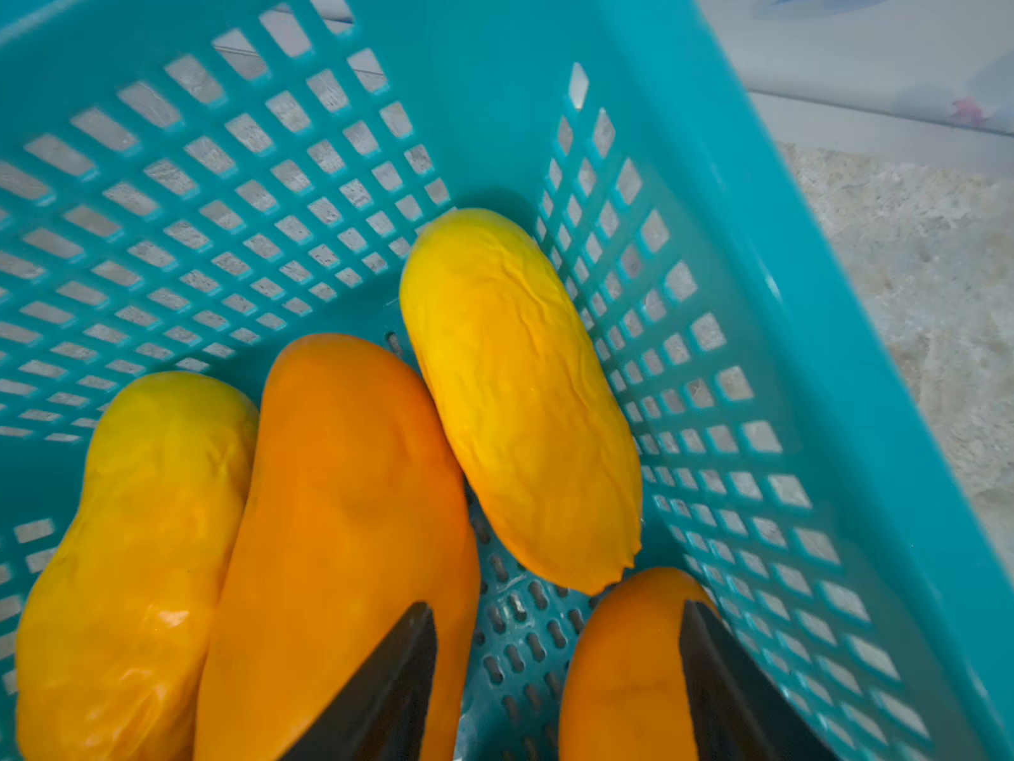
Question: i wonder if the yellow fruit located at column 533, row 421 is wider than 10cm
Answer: no

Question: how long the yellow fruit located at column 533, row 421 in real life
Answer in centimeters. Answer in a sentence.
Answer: I'd say 11.3cm.

